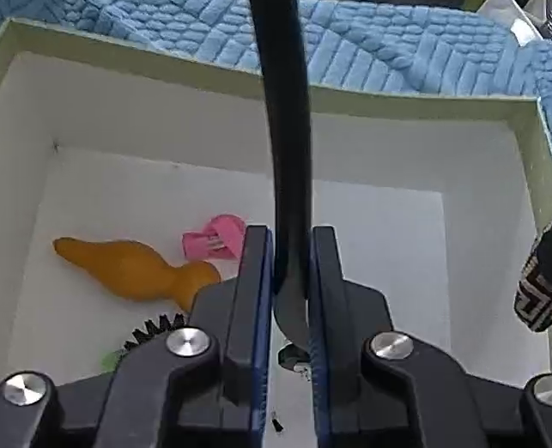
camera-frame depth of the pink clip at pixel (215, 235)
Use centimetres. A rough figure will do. 27 centimetres
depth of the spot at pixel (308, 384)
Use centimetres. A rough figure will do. 26 centimetres
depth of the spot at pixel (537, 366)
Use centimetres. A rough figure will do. 20 centimetres
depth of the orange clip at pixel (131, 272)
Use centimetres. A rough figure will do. 25 centimetres
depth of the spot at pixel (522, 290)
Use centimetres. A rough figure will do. 15 centimetres
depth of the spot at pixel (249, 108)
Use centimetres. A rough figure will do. 22 centimetres
